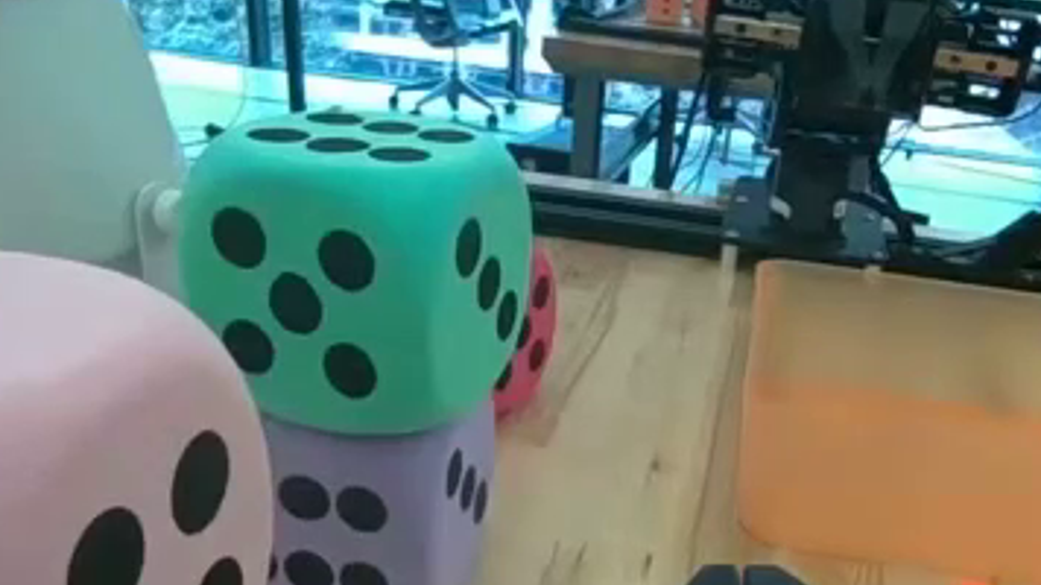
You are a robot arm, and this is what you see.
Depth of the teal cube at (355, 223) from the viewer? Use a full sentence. Relative to the camera, the teal cube at (355, 223) sits at a depth of 246 mm.
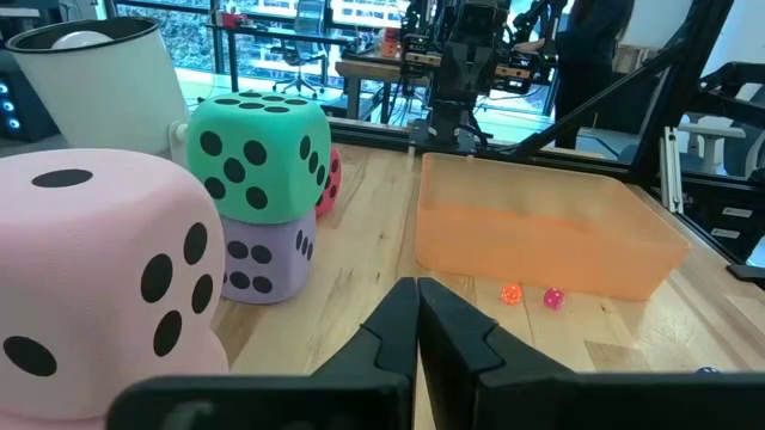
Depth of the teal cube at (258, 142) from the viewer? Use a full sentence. Relative to the camera, the teal cube at (258, 142) sits at a depth of 247 mm.
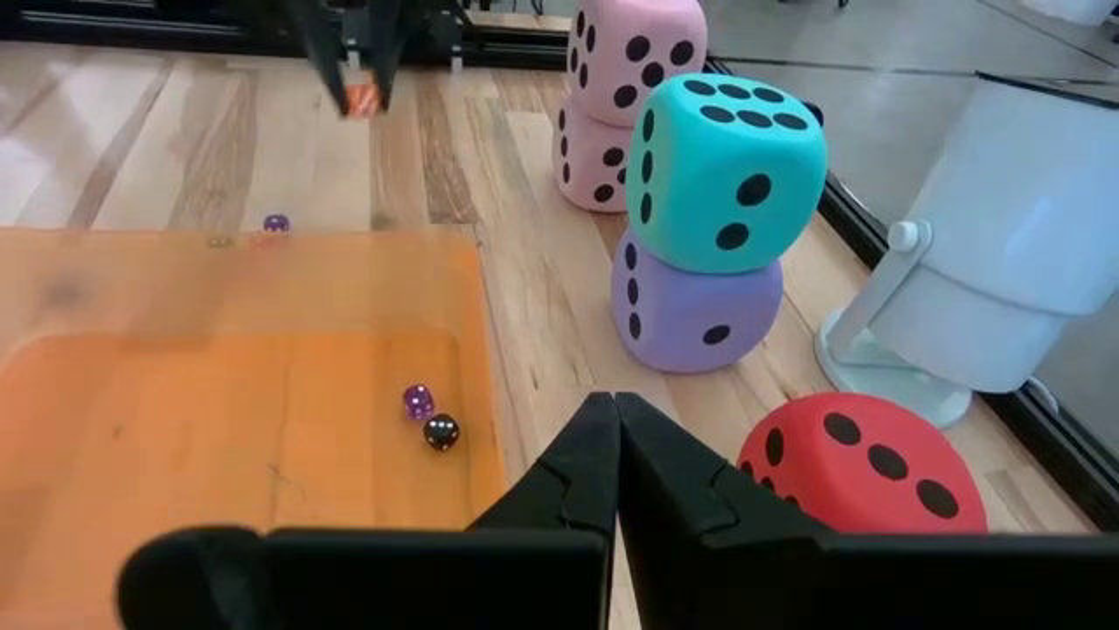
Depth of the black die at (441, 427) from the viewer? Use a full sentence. Relative to the camera, the black die at (441, 427) sits at a depth of 296 mm.
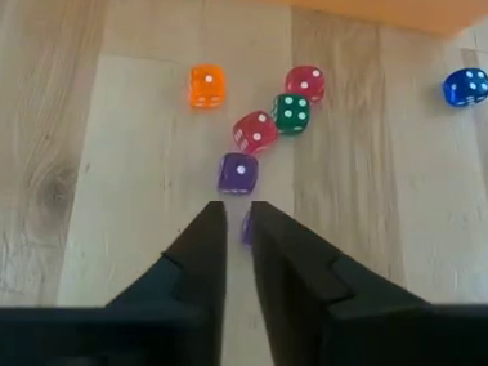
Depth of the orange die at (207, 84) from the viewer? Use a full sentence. Relative to the camera, the orange die at (207, 84) sits at a depth of 170 mm.
